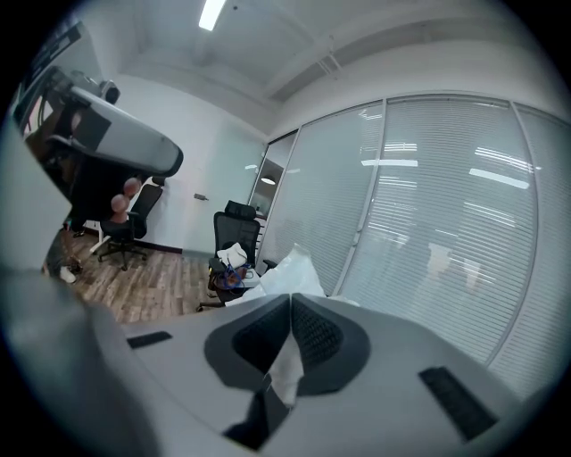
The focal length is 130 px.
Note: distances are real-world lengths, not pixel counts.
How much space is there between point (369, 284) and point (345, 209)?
0.529 metres

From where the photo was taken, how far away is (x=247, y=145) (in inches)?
82.33

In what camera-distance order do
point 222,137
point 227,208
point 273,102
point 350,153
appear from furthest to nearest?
point 273,102 → point 222,137 → point 227,208 → point 350,153

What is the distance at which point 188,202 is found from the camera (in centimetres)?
180.1

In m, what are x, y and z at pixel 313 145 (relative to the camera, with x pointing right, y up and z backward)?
(0.268, 0.884, -1.319)

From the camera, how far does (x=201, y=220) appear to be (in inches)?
77.16

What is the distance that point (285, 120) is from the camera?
1909 millimetres

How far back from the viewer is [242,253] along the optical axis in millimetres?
1190

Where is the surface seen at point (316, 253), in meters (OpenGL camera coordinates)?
(0.218, -0.206, -1.046)

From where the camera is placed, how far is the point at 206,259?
208.5 centimetres

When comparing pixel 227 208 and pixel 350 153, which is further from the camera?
pixel 227 208

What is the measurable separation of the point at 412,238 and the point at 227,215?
1.506 m

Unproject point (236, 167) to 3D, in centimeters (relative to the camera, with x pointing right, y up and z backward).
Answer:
(-88.5, 101.9, -209.3)

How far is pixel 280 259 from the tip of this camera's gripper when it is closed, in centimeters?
126.7

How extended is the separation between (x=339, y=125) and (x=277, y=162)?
119.3 centimetres

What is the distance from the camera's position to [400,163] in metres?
0.671

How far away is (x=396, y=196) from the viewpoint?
26.53 inches

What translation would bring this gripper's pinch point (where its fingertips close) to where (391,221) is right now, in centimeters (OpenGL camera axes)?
(60.8, 8.5, -57.3)

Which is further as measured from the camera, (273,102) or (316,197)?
(273,102)

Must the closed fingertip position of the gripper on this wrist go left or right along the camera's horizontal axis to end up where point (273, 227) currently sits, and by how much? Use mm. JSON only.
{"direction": "left", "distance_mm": 173}

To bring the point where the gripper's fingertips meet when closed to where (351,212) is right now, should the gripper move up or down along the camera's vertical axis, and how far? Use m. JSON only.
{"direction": "up", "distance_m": 0.153}

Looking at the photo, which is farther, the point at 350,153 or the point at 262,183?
the point at 262,183

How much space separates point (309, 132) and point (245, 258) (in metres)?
1.593

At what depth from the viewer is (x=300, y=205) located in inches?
50.62

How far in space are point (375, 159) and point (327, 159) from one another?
1.453 feet

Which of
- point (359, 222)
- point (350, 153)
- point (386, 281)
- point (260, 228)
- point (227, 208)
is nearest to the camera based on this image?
point (386, 281)

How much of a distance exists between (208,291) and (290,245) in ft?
3.807
